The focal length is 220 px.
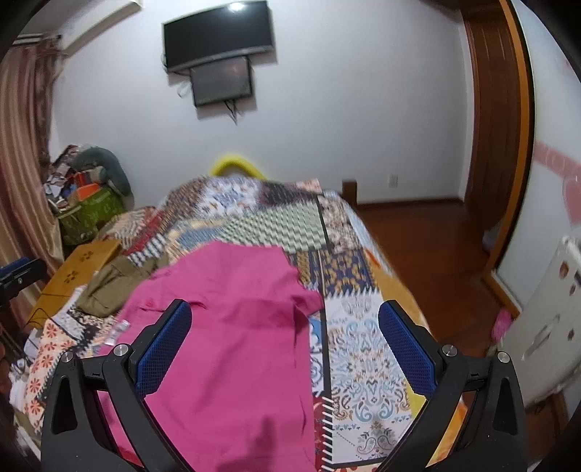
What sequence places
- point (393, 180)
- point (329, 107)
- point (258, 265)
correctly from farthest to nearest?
point (393, 180) > point (329, 107) > point (258, 265)

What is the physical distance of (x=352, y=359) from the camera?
261mm

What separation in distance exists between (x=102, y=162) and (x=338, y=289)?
181.2 centimetres

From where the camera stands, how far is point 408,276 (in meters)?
1.140

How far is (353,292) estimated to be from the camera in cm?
36.0

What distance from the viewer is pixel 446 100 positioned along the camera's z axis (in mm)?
1223

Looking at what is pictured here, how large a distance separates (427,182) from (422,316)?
179.3cm

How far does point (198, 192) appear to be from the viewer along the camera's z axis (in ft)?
2.502

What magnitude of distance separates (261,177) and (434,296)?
1353 mm

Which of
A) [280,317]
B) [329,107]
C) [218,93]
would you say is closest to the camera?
[280,317]

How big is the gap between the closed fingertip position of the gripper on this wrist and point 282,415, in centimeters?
16.7

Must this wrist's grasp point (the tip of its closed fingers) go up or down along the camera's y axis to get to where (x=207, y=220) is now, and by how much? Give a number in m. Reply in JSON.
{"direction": "up", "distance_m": 0.099}

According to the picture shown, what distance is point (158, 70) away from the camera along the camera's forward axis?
1051mm

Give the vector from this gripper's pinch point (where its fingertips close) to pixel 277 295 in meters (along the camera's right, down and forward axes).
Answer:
(-0.011, 0.051, 0.225)

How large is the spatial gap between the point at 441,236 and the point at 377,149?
81.9 cm

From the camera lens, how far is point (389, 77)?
1172 mm

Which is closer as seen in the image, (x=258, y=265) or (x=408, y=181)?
(x=258, y=265)

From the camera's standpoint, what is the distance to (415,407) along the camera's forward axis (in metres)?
0.184

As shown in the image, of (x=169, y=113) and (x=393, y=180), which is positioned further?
(x=393, y=180)

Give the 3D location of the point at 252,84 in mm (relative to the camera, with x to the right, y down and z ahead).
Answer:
(-207, -1025, 1200)

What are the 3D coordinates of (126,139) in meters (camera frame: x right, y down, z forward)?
(-1.207, -0.781, 1.284)

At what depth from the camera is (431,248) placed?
1.297 meters

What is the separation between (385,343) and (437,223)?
1694 mm

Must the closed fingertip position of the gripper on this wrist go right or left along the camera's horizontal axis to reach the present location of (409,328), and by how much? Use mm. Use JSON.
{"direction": "right", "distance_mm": 54}

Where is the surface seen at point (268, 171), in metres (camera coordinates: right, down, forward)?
(-0.110, -0.493, 1.555)

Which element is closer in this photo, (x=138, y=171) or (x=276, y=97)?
(x=276, y=97)

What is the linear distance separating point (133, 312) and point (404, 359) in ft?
1.311
